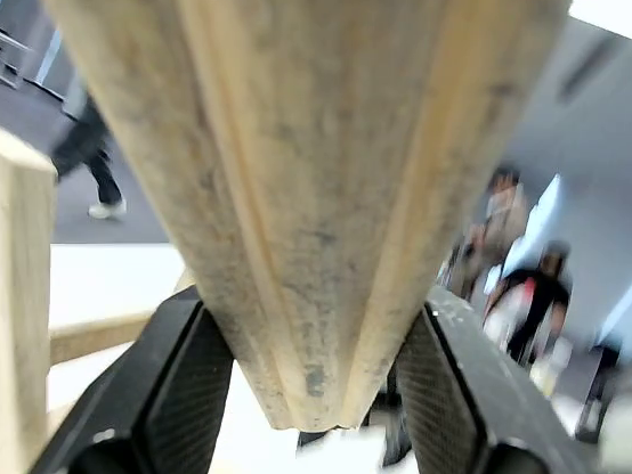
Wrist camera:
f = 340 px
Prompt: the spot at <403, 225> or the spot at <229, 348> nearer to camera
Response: The spot at <403, 225>.

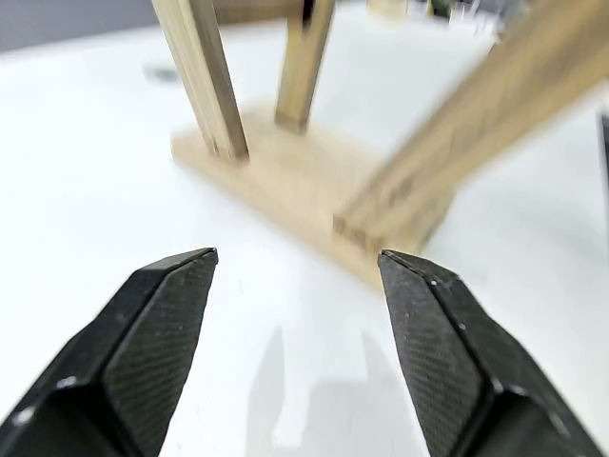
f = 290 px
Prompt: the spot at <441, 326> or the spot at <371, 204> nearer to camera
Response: The spot at <441, 326>.

